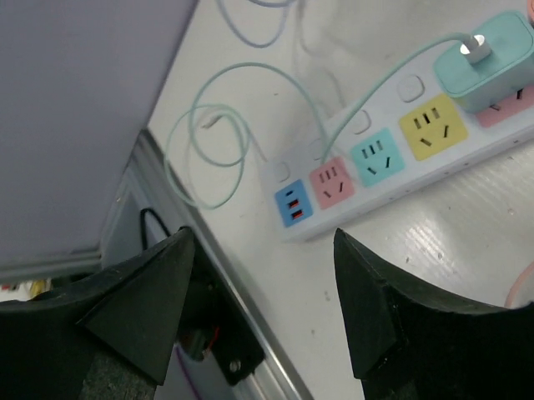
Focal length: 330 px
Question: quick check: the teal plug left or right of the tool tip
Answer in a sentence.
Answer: Relative to my fingers, the teal plug is on my right.

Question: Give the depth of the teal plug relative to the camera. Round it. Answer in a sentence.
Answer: The picture puts the teal plug at a depth of 16 cm.

